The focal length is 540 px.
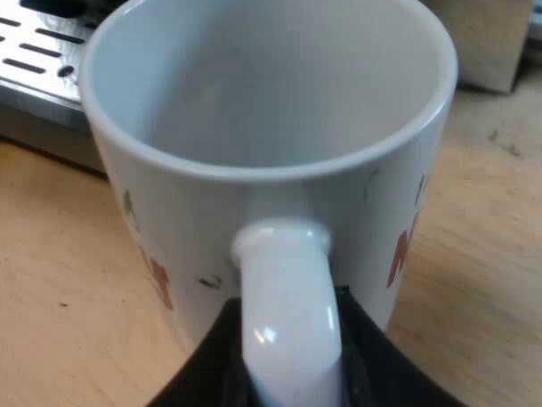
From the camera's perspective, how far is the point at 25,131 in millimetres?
356

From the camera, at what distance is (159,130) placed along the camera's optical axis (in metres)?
0.16

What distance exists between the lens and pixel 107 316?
0.30 m

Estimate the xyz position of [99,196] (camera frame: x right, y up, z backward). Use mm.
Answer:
(-111, 5, -357)

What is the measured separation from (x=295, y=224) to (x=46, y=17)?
355 millimetres

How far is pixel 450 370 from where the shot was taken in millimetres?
264

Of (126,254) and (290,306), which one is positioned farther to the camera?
(126,254)

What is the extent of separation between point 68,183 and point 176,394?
32.0 centimetres

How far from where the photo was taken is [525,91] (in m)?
0.37

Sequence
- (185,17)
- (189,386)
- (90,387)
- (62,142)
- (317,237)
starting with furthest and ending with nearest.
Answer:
(62,142) → (90,387) → (185,17) → (317,237) → (189,386)

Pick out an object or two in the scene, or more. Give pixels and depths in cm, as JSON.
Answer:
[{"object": "white ceramic mug", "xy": [271, 112], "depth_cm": 17.4}, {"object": "slotted steel drip tray", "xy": [26, 47], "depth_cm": 37.1}, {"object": "light wooden table", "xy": [49, 282], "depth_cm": 32.1}]

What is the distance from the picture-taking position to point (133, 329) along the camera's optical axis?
29.6cm

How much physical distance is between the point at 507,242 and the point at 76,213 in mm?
261

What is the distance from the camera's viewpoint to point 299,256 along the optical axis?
98mm

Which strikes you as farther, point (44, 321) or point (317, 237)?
point (44, 321)

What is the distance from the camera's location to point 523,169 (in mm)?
331

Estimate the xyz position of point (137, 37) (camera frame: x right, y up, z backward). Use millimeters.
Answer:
(-34, 43, -143)

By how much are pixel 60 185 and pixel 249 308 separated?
310mm
